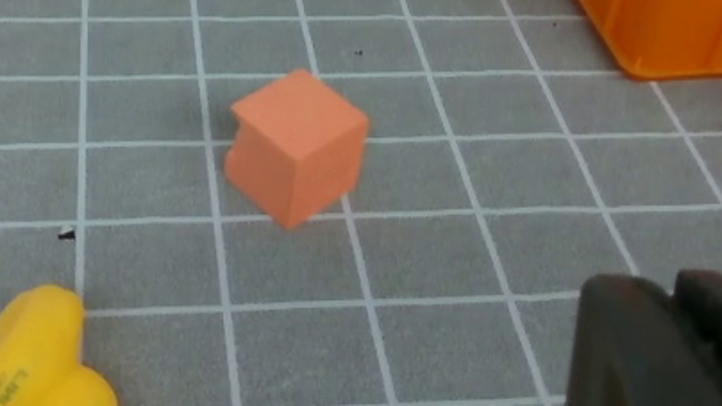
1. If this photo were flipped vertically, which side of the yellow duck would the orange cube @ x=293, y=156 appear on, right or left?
right
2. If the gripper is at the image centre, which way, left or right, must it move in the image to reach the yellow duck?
left
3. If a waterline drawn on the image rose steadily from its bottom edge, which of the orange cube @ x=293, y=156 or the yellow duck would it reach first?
the yellow duck
